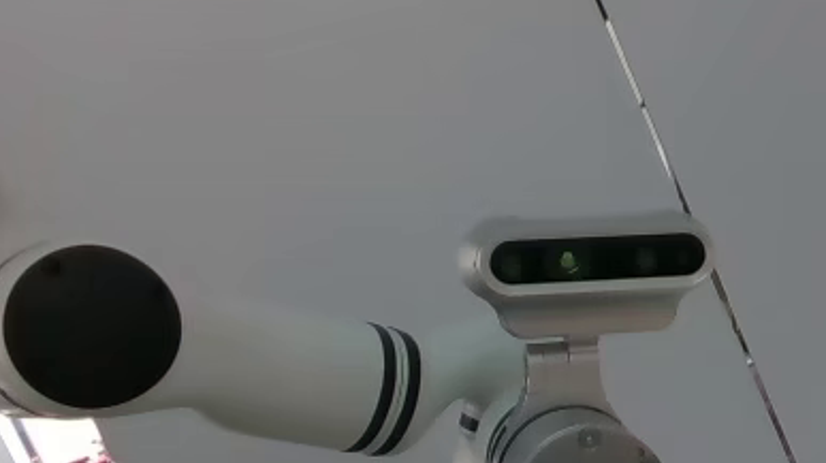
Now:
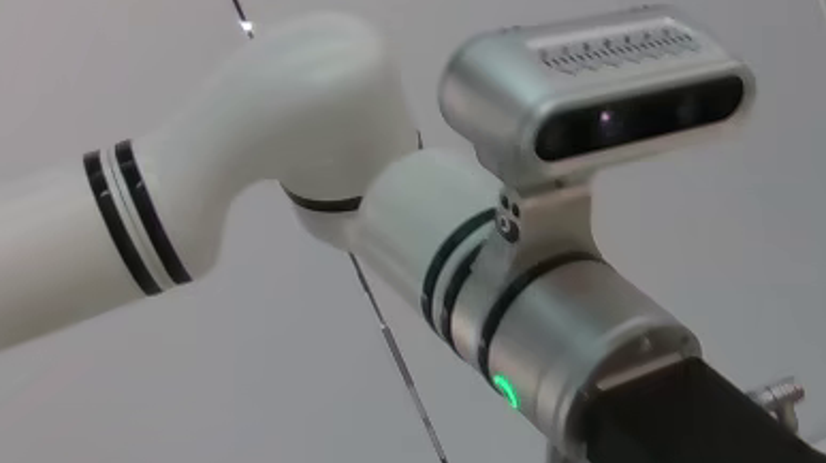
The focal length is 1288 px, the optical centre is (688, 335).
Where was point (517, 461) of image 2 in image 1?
out of view
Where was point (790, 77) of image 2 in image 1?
out of view
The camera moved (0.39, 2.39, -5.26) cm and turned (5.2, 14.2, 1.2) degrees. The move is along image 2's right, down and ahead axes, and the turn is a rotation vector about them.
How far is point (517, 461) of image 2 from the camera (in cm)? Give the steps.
Same point in image 1: out of view, so can't triangulate
Depth by eye ≈ 93.7 cm
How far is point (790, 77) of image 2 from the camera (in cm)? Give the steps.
Same point in image 1: out of view, so can't triangulate
Depth by eye ≈ 99.2 cm
